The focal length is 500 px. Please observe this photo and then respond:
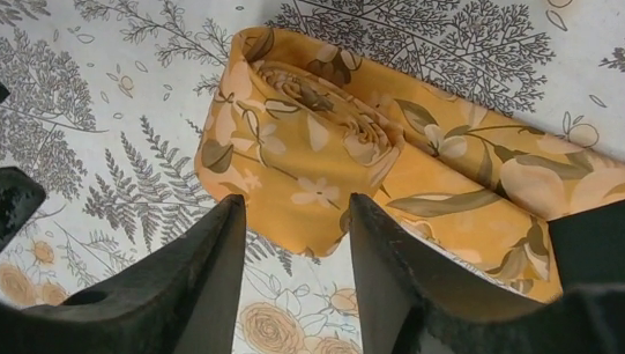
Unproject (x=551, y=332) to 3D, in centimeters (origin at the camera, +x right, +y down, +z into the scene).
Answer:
(1.8, 1.1, 3.8)

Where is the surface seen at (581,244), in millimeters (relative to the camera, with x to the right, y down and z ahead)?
(107, 27, 202)

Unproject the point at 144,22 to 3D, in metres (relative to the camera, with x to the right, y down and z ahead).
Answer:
(-0.082, -0.075, 0.237)

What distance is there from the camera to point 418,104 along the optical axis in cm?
20.3

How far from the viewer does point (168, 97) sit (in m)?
0.250

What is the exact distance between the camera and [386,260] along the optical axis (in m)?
0.094

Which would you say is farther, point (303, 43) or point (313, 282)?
point (313, 282)

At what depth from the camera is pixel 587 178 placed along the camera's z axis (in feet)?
0.625

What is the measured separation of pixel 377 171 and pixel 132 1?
0.149 metres

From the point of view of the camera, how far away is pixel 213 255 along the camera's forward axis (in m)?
0.099

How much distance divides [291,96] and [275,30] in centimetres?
4.4

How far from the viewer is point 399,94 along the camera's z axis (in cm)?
20.4

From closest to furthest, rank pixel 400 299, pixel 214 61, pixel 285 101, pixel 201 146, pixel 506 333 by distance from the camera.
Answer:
pixel 506 333, pixel 400 299, pixel 285 101, pixel 201 146, pixel 214 61

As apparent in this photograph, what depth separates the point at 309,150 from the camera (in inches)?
6.71

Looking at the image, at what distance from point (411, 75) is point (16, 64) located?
0.226m

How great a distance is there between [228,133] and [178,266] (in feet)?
0.310

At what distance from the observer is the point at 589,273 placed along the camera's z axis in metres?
0.206

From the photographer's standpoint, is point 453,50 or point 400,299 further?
point 453,50

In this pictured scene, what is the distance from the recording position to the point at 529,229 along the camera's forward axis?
20.0 cm

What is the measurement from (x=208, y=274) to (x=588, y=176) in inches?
6.21

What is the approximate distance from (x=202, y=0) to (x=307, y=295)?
6.25 inches

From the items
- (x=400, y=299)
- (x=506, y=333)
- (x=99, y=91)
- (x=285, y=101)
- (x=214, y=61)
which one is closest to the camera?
(x=506, y=333)

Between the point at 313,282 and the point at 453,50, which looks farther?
the point at 313,282
